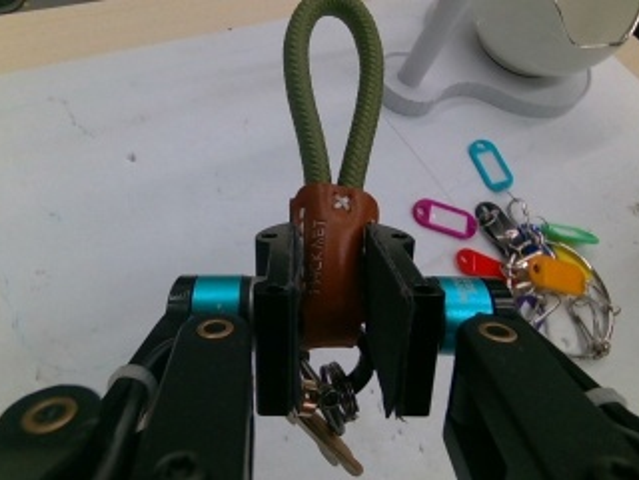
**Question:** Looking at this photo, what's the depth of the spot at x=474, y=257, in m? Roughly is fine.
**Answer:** ~0.30m

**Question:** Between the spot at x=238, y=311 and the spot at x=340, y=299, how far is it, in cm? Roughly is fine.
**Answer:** ~3cm

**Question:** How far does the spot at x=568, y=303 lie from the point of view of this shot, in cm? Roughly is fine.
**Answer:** ~31cm

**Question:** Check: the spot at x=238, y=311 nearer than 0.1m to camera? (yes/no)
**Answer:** yes

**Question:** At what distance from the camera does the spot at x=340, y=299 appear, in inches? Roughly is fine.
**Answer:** ~4in

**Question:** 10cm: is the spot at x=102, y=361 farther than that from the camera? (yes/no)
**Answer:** yes

